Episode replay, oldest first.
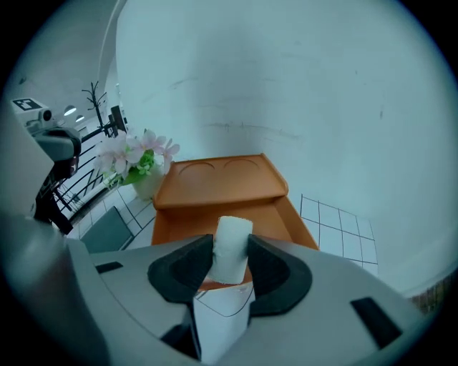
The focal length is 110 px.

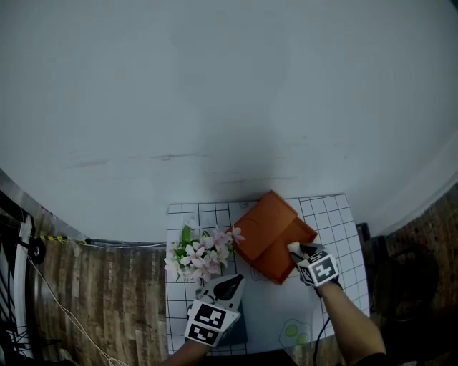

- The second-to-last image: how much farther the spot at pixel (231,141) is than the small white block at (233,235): 21.2 cm
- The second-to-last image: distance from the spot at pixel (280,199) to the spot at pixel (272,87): 24.4 cm
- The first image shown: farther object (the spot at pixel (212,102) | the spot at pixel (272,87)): The spot at pixel (212,102)
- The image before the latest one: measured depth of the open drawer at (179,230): 19.5 cm
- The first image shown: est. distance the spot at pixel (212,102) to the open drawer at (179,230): 34.7 cm
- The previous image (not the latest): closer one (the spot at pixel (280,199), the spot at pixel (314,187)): The spot at pixel (280,199)
